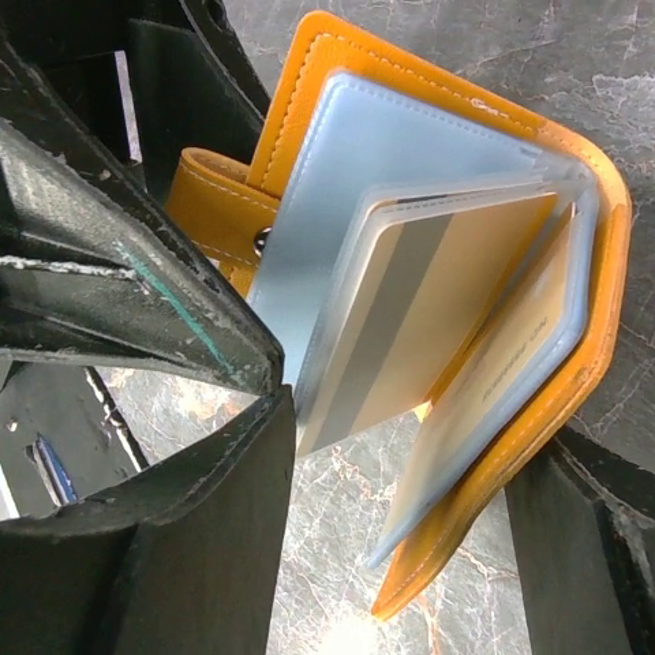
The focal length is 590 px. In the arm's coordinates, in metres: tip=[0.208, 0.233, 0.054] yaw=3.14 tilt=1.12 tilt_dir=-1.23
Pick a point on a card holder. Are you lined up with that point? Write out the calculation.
Card holder: at (332, 47)
Where the gripper would land, going straight down: (397, 395)
Gap right in the image: about 0.007 m, ignoring height (the point only appears left of the landing spot because of the viewpoint)
Gap up in the image: about 0.075 m
Image right, in the arm's axes = (cos(yaw), sin(yaw)) = (cos(3.14), sin(3.14)) = (-1.000, 0.002)
Image up, in the arm's axes = (-sin(yaw), cos(yaw)) = (-0.002, -1.000)
Move = gap right * image right + gap up * image up = 0.007 * (-1.000, 0.002) + 0.075 * (-0.002, -1.000) = (-0.007, -0.075) m
New position = tip + move = (0.208, 0.233) + (-0.007, -0.075) = (0.201, 0.158) m
Length of the move = sqrt((-0.007)^2 + (-0.075)^2) = 0.075 m
Lined up (within 0.02 m)? 0.075 >= 0.02, so no
